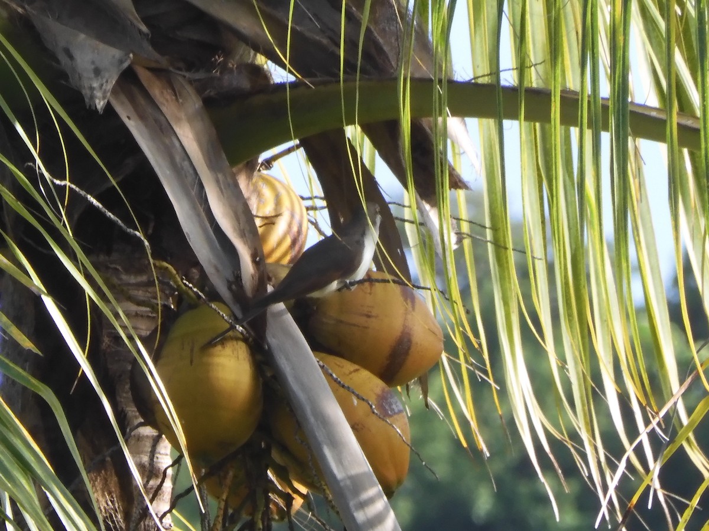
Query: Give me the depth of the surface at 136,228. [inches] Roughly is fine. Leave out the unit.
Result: 70
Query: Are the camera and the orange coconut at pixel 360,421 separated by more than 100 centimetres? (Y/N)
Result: Y
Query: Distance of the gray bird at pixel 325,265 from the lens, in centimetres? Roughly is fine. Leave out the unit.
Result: 169
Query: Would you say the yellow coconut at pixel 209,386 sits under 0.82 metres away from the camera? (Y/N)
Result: N
